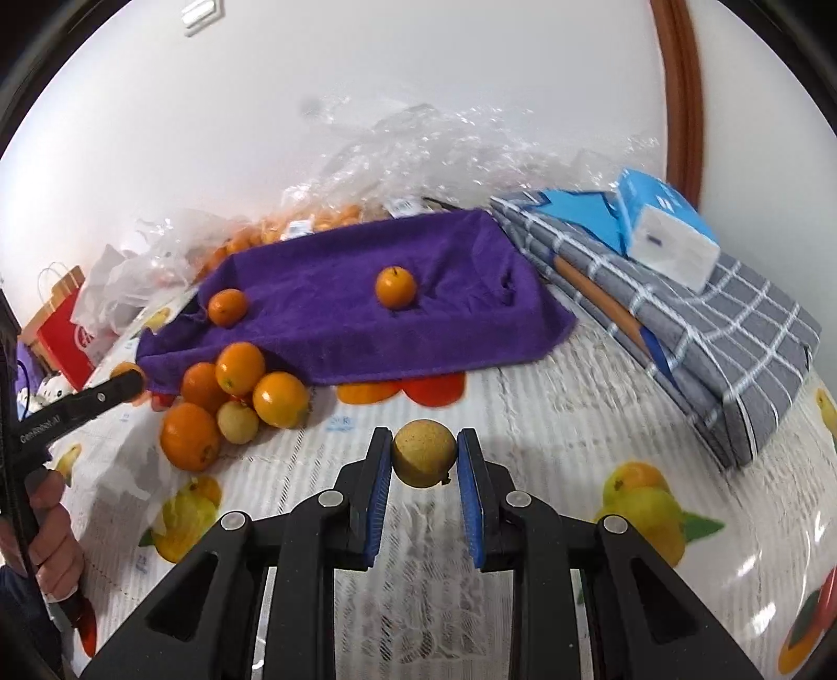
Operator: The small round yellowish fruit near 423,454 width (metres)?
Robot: 0.022 m
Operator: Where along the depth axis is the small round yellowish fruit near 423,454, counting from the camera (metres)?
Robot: 0.106 m
